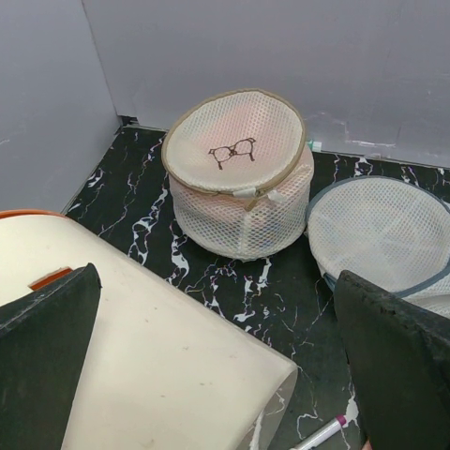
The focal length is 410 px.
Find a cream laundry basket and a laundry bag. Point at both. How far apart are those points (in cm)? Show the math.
Cream laundry basket: pixel (236, 154), depth ~ 46.7 cm
Laundry bag: pixel (388, 233), depth ~ 45.2 cm
Offset in the image plane ~ 19.3 cm
Depth offset = 46.7 - 45.2 = 1.5 cm
Total distance = sqrt(offset in the image plane**2 + depth offset**2) = sqrt(19.3**2 + 1.5**2) = 19.4 cm
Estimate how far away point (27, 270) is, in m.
0.19
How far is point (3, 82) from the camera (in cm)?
44.5
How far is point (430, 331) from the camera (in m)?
0.09
